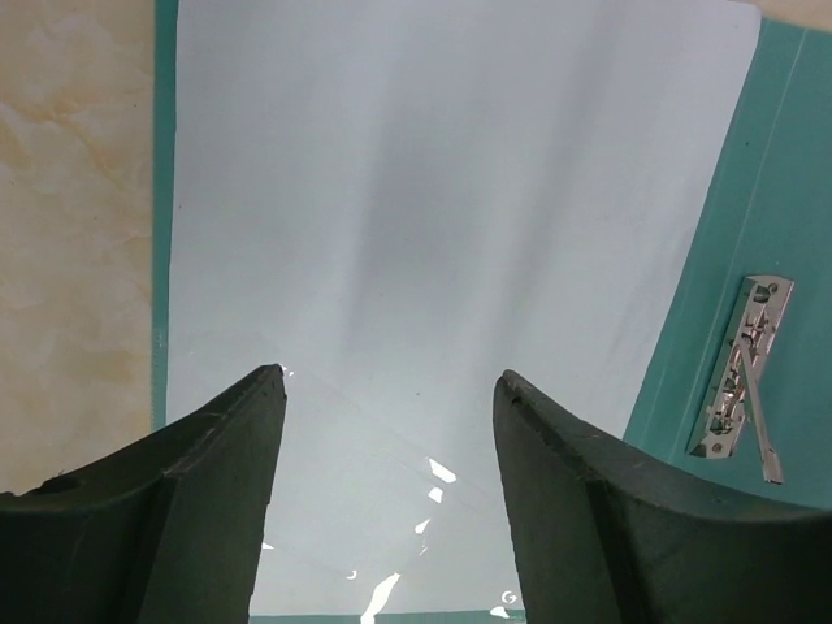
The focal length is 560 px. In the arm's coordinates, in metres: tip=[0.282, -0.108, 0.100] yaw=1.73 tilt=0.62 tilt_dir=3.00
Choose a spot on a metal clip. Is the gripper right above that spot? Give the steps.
Metal clip: pixel (732, 399)
Going straight down, the gripper lands at: (340, 302)
Error right in the image ≈ 0.199 m
Error up in the image ≈ -0.061 m
Image right, in the arm's axes = (cos(yaw), sin(yaw)) = (cos(1.73), sin(1.73)) = (-0.159, 0.987)
Image up, in the arm's axes = (-sin(yaw), cos(yaw)) = (-0.987, -0.159)
Move = error right × image right + error up × image up = 0.199 × (-0.159, 0.987) + (-0.061) × (-0.987, -0.159) = (0.029, 0.206) m
New position = tip + move = (0.282, -0.108) + (0.029, 0.206) = (0.311, 0.098) m
Distance to move = √(0.029² + 0.206²) = 0.208 m
Lined up (within 0.02 m)? 0.208 ≥ 0.02, so no
